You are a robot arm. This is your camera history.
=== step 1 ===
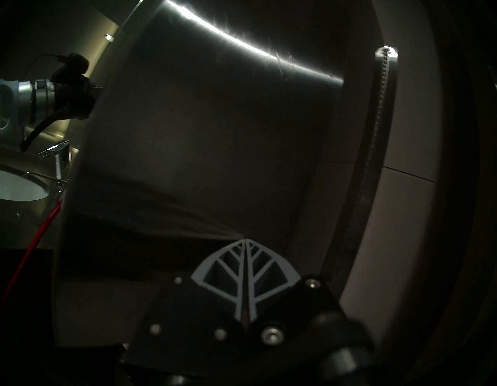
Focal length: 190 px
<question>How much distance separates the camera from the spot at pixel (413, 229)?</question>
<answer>Around 32.3 centimetres</answer>
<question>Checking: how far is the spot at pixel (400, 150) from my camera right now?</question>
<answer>Around 34.5 centimetres</answer>
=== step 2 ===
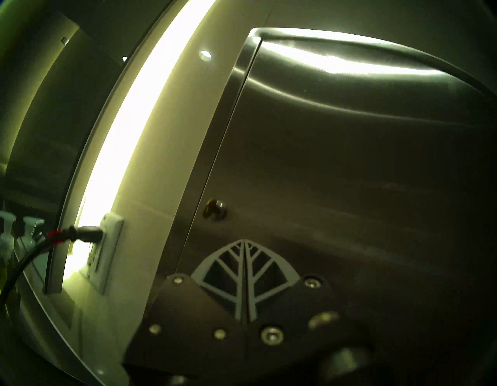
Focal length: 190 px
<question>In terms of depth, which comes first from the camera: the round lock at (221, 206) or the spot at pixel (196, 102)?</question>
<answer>The round lock at (221, 206)</answer>
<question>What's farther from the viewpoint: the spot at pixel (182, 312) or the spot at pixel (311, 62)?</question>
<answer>The spot at pixel (311, 62)</answer>
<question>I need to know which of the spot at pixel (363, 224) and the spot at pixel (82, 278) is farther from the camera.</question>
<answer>The spot at pixel (82, 278)</answer>
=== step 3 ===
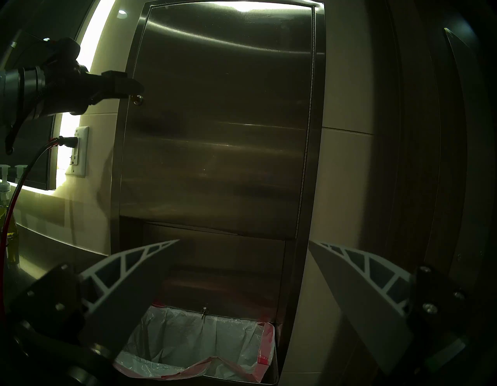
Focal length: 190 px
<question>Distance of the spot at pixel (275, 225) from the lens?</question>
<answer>Around 39.5 centimetres</answer>
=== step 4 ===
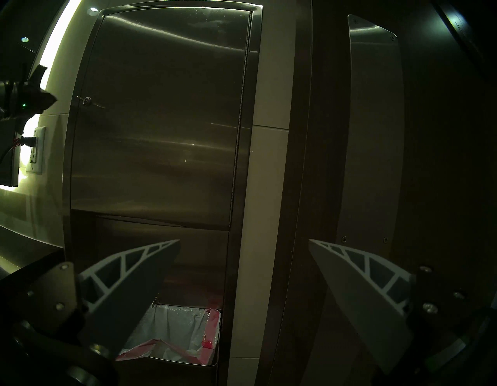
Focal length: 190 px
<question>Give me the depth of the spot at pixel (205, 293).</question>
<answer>Around 44.0 centimetres</answer>
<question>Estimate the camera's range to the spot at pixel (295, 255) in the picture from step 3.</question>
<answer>Around 40.5 centimetres</answer>
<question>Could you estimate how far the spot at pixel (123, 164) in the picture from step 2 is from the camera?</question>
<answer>Around 27.3 centimetres</answer>
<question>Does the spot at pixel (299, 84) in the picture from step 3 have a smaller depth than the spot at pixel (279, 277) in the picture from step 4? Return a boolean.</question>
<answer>True</answer>
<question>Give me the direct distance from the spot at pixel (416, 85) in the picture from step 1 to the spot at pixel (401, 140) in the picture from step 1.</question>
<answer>Around 14.7 centimetres</answer>
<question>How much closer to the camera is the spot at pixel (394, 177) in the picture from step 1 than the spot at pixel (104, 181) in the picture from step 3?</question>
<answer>5.2 centimetres</answer>
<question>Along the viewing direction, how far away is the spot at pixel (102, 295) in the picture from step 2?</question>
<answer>Around 23.8 centimetres</answer>
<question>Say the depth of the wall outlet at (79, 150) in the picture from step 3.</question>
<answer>Around 39.0 centimetres</answer>
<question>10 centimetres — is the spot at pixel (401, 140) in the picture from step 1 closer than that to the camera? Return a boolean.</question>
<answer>False</answer>
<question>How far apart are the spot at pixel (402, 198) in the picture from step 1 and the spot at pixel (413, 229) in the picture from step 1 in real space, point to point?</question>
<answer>Around 6.3 centimetres</answer>
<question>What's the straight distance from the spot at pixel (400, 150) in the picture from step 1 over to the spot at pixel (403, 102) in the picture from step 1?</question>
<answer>Around 11.3 centimetres</answer>
